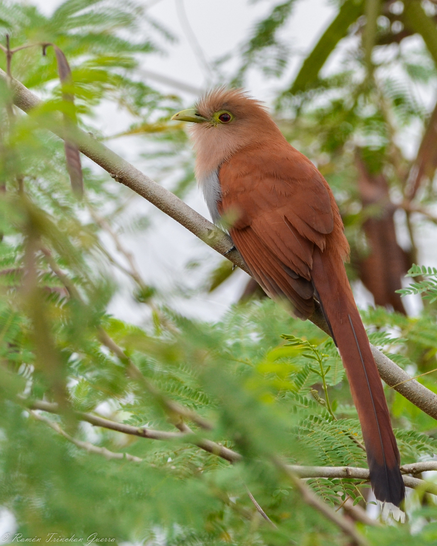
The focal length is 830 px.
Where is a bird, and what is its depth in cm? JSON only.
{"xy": [293, 248], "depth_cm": 69.0}
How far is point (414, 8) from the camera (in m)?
0.975
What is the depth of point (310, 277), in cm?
67.9
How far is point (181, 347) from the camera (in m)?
0.369
